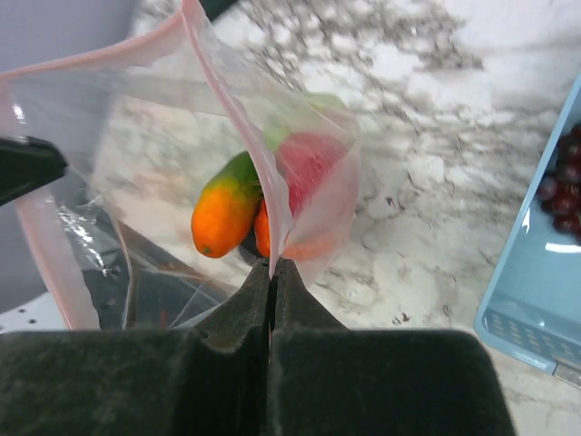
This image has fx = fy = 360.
pixel column 413, row 124 distance from viewpoint: 0.41 m
spatial distance pixel column 423, row 317 to pixel column 482, row 108: 0.24 m
pixel column 423, row 317 range from camera: 0.40 m
range to pixel column 557, row 303: 0.34 m
pixel column 353, row 39 z distance from camera: 0.44 m
true distance pixel column 557, row 303 to pixel column 413, row 124: 0.23 m
